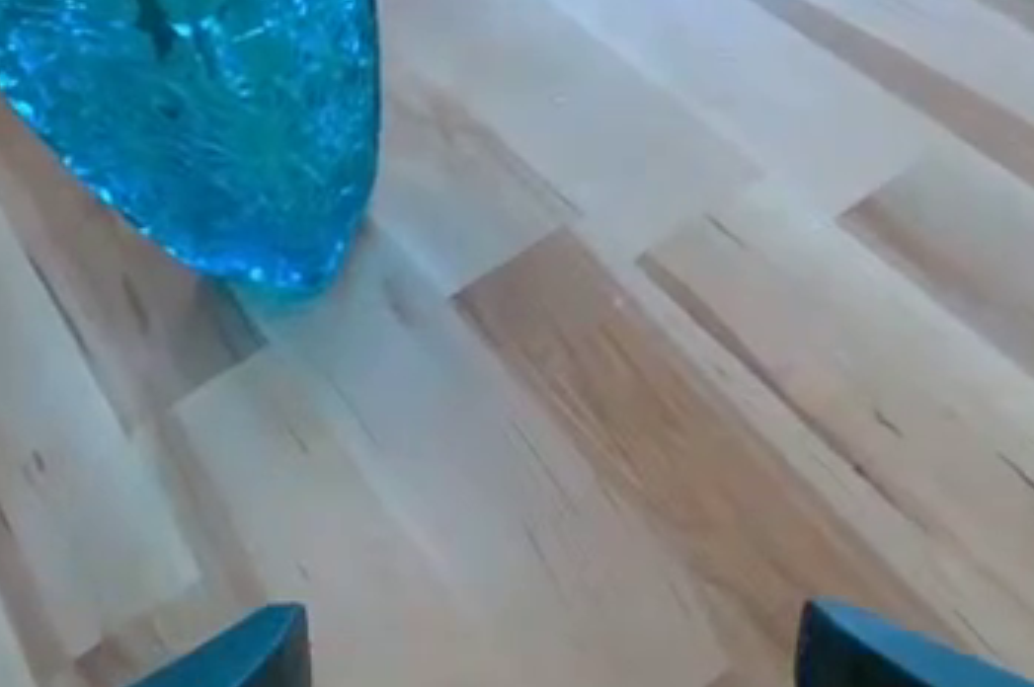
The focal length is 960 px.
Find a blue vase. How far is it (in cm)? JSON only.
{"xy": [185, 99], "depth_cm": 19.8}
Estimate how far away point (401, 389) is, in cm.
24.1
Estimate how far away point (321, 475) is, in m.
0.232
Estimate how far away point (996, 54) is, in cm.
26.4
